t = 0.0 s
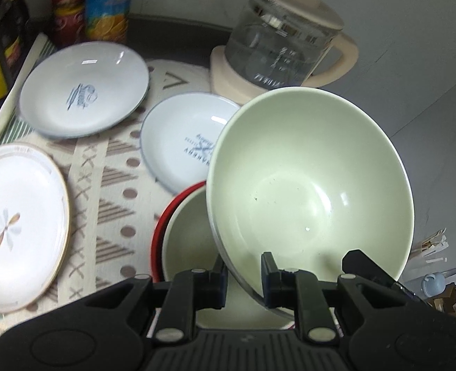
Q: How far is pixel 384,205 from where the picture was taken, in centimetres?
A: 17.3
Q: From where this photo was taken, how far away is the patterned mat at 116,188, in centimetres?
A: 29.6
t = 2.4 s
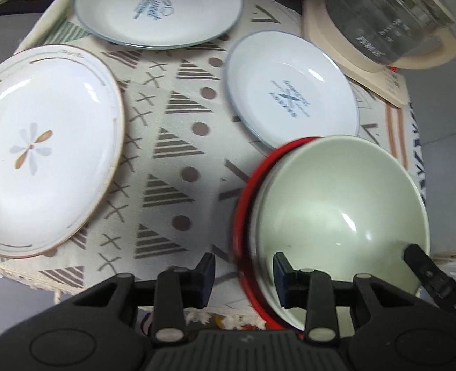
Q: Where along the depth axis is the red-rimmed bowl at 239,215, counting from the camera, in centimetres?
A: 16.4
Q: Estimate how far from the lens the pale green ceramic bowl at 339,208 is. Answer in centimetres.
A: 20.4
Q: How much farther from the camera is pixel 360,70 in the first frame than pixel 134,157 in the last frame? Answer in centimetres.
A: 36.0
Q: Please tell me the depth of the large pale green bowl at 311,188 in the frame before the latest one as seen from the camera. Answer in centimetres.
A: 20.1
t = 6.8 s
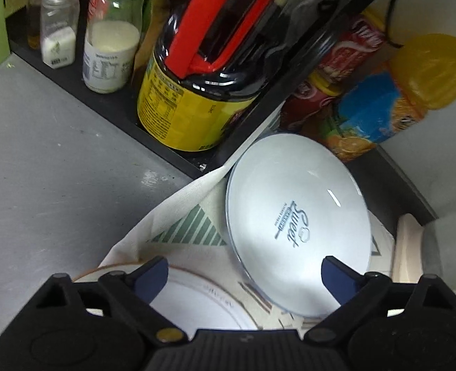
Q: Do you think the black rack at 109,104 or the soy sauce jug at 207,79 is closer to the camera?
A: soy sauce jug
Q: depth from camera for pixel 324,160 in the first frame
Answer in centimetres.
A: 19.4
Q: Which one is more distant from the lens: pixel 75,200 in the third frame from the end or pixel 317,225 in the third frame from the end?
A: pixel 75,200 in the third frame from the end
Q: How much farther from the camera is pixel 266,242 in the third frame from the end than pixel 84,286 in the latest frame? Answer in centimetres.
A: 9.9
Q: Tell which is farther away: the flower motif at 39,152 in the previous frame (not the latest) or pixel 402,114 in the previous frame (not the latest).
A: pixel 402,114 in the previous frame (not the latest)
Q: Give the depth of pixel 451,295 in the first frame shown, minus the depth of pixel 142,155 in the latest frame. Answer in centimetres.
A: 55.9
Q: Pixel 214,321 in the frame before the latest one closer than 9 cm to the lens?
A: no
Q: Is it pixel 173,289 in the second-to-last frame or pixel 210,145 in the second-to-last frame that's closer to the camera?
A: pixel 173,289 in the second-to-last frame
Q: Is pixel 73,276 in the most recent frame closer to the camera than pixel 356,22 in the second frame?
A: yes
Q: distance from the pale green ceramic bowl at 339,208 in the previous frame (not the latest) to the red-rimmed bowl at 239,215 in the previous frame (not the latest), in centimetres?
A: 9.5
